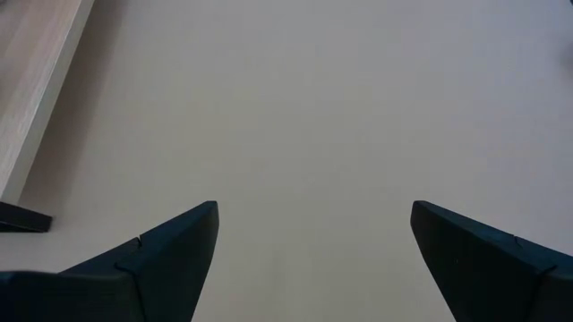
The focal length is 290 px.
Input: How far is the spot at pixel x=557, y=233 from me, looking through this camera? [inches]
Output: 9.1 in.
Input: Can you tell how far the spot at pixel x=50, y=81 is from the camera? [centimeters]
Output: 21.0 cm.
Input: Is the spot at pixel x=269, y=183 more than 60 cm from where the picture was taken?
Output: No.
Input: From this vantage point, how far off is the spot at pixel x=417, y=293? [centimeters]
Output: 20.0 cm.
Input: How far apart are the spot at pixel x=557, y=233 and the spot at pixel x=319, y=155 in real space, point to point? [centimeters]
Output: 20.2 cm.
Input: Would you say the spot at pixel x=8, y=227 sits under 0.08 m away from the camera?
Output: No.
